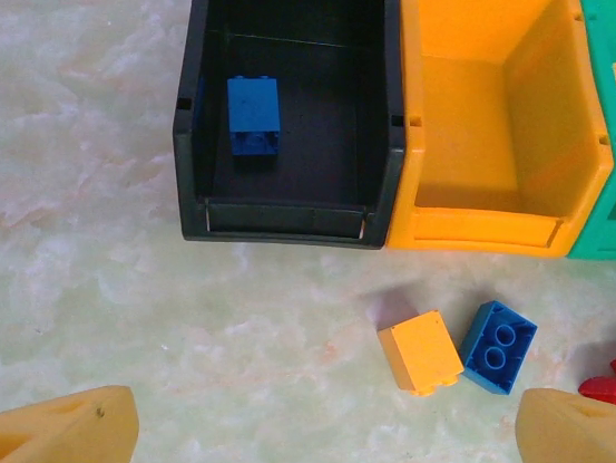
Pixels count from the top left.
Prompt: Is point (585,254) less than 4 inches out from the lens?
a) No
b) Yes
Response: a) No

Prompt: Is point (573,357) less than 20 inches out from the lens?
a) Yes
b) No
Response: a) Yes

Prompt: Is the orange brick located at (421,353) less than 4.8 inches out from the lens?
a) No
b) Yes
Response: a) No

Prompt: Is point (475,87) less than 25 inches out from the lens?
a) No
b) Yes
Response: b) Yes

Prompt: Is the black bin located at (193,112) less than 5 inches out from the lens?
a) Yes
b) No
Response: b) No

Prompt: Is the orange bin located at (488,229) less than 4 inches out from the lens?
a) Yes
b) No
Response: b) No

